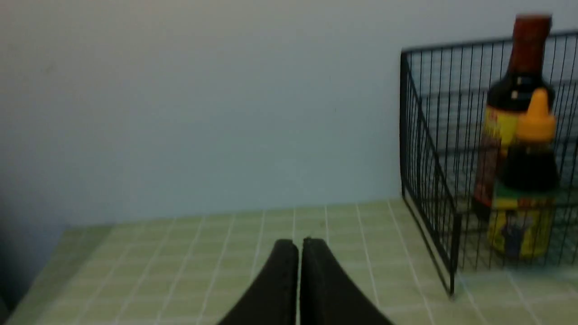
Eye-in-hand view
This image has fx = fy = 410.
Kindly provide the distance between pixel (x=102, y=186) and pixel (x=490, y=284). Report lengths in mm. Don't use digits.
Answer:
five hundred fifty-five millimetres
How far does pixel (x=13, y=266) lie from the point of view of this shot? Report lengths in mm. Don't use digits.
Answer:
seven hundred sixteen millimetres
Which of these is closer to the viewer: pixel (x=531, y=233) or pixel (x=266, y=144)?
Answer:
pixel (x=531, y=233)
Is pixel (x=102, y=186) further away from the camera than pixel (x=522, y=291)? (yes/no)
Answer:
yes
